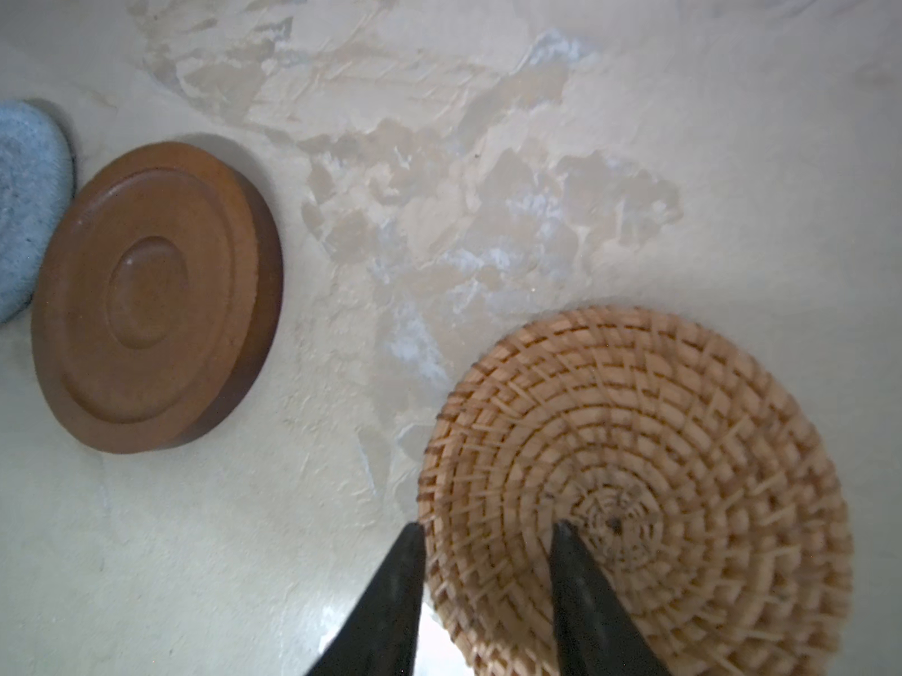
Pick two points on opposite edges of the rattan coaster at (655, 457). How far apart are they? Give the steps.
Physical size ≈ 10.7 cm
Edge pixels: (419, 490), (841, 490)
Apparent size = 841 - 419 = 422 px
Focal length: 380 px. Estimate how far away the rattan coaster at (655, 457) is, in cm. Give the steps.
Distance = focal length · physical size / apparent size = 380 · 10.7 / 422 = 9.6 cm
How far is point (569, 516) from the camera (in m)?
0.103
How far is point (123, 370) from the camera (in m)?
0.142
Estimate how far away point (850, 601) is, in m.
0.089
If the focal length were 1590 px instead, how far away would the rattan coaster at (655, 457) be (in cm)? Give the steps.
Distance = focal length · physical size / apparent size = 1590 · 10.7 / 422 = 40.3 cm
